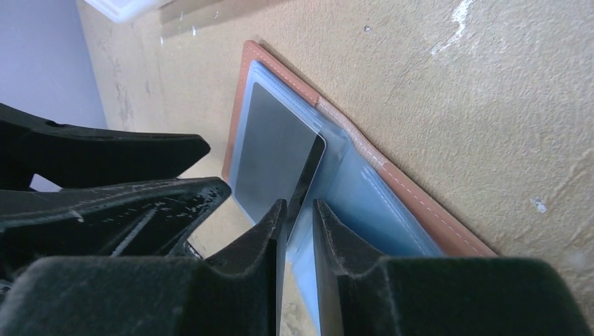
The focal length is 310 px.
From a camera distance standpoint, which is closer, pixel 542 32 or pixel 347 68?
pixel 542 32

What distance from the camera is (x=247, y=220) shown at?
0.23m

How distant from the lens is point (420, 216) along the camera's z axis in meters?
0.11

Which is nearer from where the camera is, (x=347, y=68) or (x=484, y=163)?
(x=484, y=163)

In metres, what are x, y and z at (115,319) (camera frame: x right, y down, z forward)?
(-0.019, 0.015, 0.030)

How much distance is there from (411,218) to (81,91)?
0.72m

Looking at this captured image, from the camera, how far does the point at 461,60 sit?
0.09 m

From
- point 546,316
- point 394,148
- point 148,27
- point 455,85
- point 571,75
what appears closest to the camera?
point 546,316

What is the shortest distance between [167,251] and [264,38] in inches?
4.72

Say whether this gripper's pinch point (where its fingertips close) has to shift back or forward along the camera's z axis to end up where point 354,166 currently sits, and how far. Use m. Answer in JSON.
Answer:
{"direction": "back", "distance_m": 0.024}

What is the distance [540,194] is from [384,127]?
0.175 feet

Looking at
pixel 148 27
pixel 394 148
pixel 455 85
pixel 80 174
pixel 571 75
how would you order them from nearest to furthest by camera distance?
1. pixel 571 75
2. pixel 455 85
3. pixel 394 148
4. pixel 80 174
5. pixel 148 27

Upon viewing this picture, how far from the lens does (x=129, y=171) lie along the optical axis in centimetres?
18.0

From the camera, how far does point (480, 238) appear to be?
0.10 metres

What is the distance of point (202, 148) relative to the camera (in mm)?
194

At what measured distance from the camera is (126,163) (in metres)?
0.18

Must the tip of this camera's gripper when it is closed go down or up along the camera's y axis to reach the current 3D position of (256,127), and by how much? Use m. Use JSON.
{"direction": "up", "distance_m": 0.041}

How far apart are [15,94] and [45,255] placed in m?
0.62

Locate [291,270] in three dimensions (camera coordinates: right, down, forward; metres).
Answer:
(-0.008, 0.062, 0.195)

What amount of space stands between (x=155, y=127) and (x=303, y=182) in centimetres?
26.7

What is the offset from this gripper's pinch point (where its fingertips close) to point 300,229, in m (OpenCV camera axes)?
(0.001, 0.015, 0.014)

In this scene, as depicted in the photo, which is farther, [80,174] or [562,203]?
[80,174]

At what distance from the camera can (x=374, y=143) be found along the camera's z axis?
4.80 inches

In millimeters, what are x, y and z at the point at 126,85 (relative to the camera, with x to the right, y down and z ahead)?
(-234, -117, 400)

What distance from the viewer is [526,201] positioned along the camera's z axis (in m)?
0.09

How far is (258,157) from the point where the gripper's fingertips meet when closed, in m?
0.04

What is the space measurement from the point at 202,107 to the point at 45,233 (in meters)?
0.14
